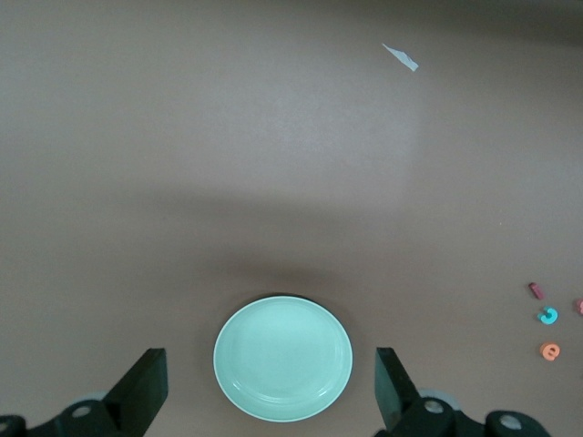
(1) Could you work out the 3D offset from the gripper's fingertips to the paper scrap? Three numbers please, in millimeters, along the camera axes: x right, y up, z forward.
Solution: (147, 280, 292)
